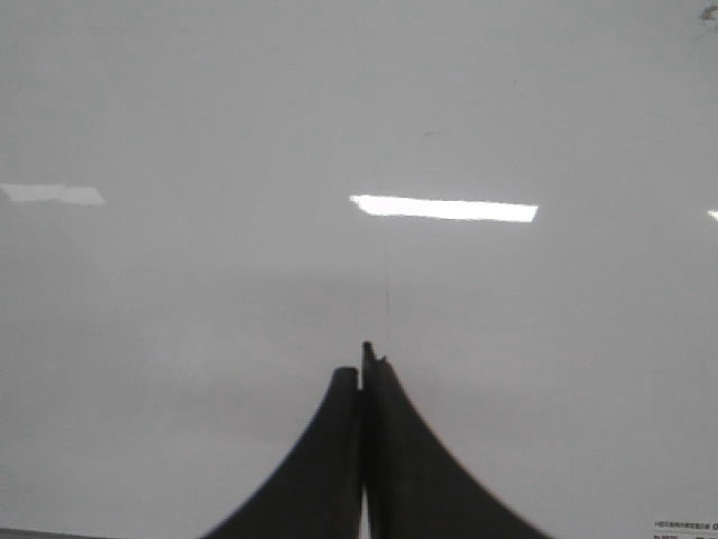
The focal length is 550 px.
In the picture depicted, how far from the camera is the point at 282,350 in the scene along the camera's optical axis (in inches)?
12.56

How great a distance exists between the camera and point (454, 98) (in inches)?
12.16

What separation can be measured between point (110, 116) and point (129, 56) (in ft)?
0.119

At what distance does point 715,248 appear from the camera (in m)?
0.299

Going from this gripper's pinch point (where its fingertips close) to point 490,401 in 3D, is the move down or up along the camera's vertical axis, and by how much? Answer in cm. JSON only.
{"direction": "down", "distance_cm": 4.9}

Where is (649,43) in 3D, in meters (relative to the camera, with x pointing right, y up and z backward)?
(0.158, 0.114, -0.299)

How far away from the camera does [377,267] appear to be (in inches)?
12.35

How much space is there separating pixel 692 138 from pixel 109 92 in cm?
32.7

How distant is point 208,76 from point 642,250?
0.261 meters

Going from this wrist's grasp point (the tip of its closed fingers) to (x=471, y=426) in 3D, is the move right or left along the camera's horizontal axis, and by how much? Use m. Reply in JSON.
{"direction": "right", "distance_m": 0.062}

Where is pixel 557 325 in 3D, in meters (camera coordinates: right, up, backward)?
(0.112, -0.038, -0.307)

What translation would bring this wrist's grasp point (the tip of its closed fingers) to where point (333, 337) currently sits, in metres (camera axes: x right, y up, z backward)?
(-0.015, -0.014, -0.200)

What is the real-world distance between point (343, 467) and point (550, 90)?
0.915ft

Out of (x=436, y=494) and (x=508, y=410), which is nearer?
(x=436, y=494)

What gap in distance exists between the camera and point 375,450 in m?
0.084

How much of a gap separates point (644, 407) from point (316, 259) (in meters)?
0.198

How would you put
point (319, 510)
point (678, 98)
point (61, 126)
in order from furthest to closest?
point (61, 126) → point (678, 98) → point (319, 510)

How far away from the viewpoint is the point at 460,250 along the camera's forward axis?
0.310 meters

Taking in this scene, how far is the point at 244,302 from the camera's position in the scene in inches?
12.60

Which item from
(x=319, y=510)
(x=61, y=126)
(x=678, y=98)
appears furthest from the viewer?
(x=61, y=126)

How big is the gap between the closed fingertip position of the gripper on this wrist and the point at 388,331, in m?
0.198

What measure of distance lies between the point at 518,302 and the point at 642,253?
0.231ft

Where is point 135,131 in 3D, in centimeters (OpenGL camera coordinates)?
(-12.8, 7.3, -32.4)

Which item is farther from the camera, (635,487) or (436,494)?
(635,487)

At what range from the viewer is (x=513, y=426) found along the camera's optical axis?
311 millimetres

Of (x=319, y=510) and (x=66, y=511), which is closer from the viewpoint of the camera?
(x=319, y=510)

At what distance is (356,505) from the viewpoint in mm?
73
